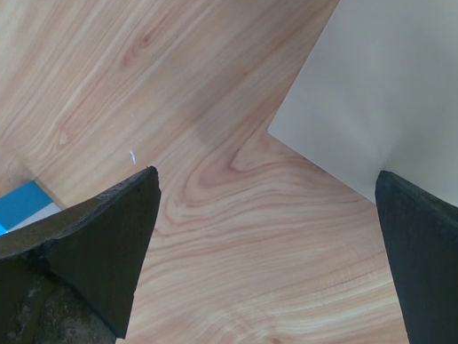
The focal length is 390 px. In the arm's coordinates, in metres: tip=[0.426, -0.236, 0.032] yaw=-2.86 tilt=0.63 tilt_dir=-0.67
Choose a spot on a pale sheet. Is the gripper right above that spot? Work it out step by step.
Pale sheet: at (454, 92)
Going straight down, the gripper lands at: (284, 160)
Gap right in the picture ≈ 0.060 m
Gap up in the picture ≈ 0.038 m
Picture right, in the arm's axes = (cos(yaw), sin(yaw)) = (cos(-2.86), sin(-2.86)) = (-0.961, -0.278)
Picture up, in the arm's axes = (-sin(yaw), cos(yaw)) = (0.278, -0.961)
Move = gap right * picture right + gap up * picture up = 0.060 * (-0.961, -0.278) + 0.038 * (0.278, -0.961) = (-0.047, -0.053) m
Goal = tip + move = (0.426, -0.236) + (-0.047, -0.053) = (0.379, -0.289) m
Distance to move = sqrt((-0.047)^2 + (-0.053)^2) = 0.071 m
Lined up (within 0.02 m)? 0.071 >= 0.02, so no
